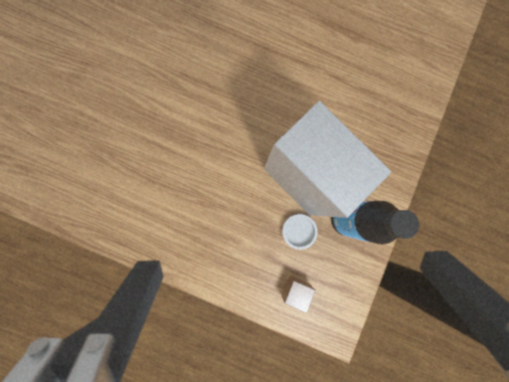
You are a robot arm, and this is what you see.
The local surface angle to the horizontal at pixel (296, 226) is 0 deg.
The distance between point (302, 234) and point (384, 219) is 0.150 metres.
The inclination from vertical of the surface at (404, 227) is 90 deg.
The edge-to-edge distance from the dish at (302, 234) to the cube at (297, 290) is 0.043 metres.
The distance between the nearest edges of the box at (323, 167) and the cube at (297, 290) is 0.100 metres.
